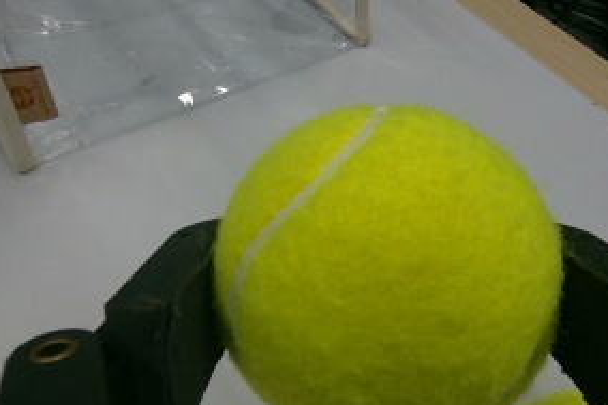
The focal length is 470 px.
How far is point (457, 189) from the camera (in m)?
0.07
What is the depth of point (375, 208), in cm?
6.8
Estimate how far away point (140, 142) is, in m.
0.28
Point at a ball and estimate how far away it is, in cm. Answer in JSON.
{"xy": [390, 277], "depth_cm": 6.7}
